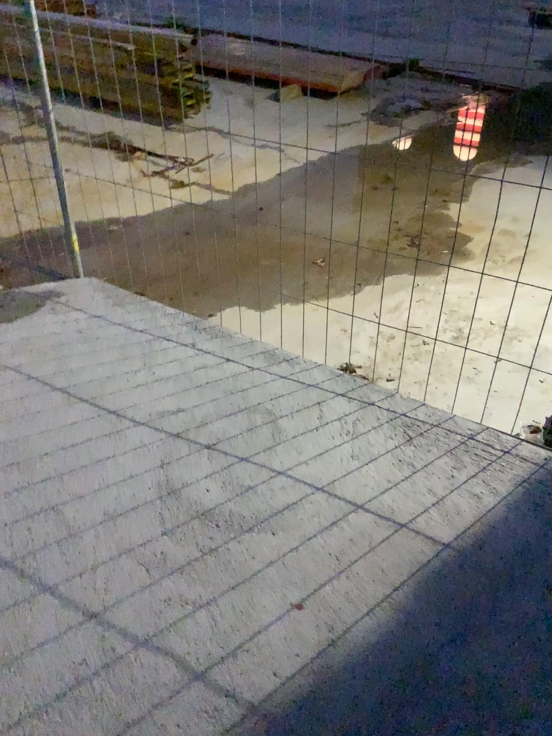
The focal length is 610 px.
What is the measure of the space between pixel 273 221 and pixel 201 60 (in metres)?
2.15

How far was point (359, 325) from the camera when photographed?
9.98ft

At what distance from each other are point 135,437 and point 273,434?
0.47m

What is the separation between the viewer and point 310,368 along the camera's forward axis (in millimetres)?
2346

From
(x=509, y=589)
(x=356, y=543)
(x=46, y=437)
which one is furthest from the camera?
(x=46, y=437)

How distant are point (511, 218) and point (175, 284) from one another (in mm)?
2317

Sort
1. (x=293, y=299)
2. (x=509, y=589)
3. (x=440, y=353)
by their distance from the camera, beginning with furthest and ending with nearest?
(x=293, y=299), (x=440, y=353), (x=509, y=589)

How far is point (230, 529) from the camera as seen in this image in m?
1.74

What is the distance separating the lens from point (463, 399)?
259 centimetres

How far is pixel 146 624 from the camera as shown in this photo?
1.50m

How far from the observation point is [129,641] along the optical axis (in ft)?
4.82

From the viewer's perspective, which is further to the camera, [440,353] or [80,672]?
[440,353]

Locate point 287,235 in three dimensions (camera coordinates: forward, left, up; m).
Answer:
(4.01, -0.08, 0.82)

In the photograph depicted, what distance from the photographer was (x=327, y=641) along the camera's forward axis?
1.44 meters

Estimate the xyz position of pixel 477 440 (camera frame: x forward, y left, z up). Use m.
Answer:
(1.98, -0.66, -0.26)

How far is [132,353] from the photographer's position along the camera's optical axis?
8.23 ft

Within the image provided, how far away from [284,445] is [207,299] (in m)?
1.53

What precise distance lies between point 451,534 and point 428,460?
0.97 feet

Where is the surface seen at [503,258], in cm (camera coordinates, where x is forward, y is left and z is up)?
(362, -135, 60)

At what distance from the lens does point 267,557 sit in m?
1.65

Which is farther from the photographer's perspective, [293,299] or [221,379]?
[293,299]

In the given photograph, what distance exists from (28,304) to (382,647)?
230 cm

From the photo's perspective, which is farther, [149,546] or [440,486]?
[440,486]
